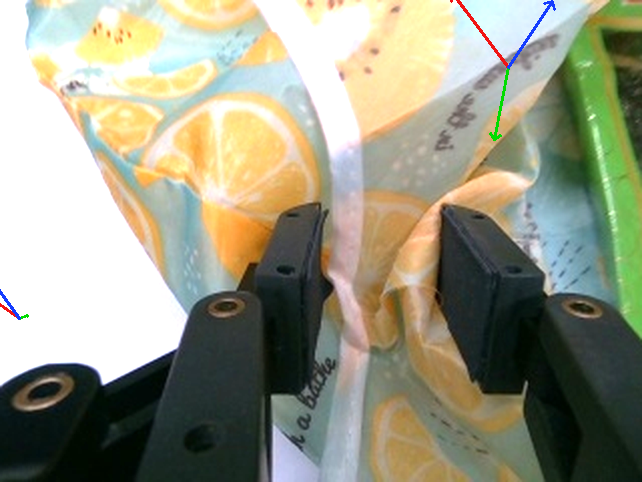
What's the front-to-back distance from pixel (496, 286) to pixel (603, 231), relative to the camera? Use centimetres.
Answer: 3
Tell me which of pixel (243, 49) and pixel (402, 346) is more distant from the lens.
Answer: pixel (243, 49)
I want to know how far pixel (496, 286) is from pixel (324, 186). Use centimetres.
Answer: 4
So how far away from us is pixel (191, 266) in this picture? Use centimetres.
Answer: 11
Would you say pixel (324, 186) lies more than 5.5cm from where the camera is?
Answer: yes
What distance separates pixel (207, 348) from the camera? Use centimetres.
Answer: 6
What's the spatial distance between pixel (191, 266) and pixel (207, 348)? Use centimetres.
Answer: 5
